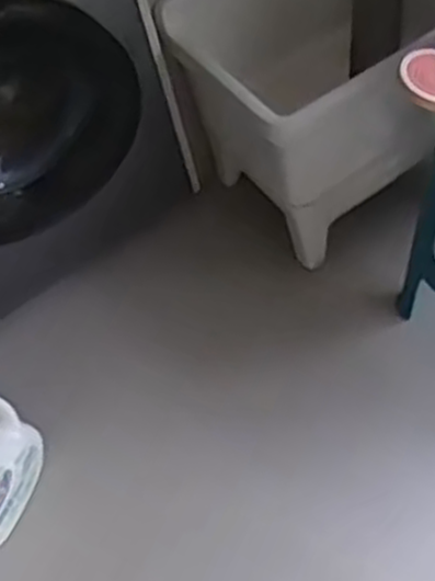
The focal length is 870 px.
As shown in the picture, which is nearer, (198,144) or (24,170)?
(24,170)

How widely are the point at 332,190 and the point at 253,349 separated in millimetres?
380

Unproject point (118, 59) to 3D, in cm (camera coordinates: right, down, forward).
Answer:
(-17.5, -40.7, 152.1)

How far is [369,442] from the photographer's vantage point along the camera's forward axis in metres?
1.622

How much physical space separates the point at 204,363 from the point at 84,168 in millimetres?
480

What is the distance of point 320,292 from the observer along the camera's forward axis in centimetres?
169.5

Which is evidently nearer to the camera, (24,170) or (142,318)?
(24,170)

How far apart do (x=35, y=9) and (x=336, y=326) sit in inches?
31.44

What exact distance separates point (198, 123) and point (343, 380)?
575 millimetres

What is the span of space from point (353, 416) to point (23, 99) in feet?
2.699

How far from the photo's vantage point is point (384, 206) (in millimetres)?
1627

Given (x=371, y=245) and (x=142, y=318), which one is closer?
(x=371, y=245)

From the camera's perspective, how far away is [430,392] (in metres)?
1.647

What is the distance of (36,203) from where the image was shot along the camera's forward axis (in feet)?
5.294

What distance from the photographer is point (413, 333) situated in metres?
1.635

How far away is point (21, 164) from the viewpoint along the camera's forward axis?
1.551 meters

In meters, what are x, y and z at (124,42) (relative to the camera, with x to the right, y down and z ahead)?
(-0.166, -0.437, 1.513)

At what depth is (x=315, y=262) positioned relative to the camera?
1688mm

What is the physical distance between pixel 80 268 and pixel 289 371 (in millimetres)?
453

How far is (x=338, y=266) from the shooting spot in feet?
5.475

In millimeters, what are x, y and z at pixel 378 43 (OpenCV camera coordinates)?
(315, -483, 1640)
